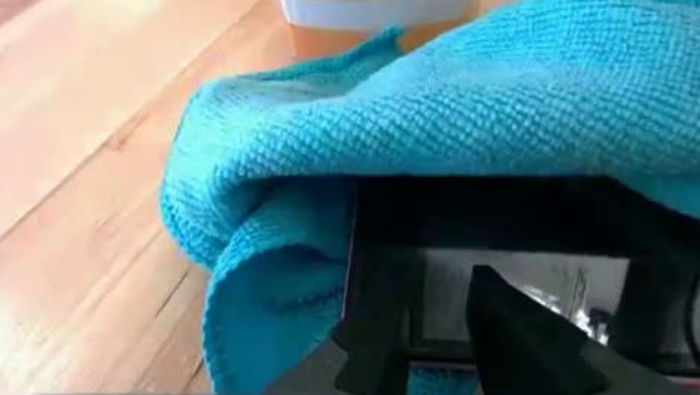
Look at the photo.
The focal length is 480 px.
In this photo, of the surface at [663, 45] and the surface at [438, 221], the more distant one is the surface at [438, 221].
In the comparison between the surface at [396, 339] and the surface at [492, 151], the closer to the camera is the surface at [396, 339].
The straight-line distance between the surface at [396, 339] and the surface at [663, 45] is 8 centimetres.
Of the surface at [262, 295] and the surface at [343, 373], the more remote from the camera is the surface at [262, 295].
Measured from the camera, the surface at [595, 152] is 9 centimetres away.
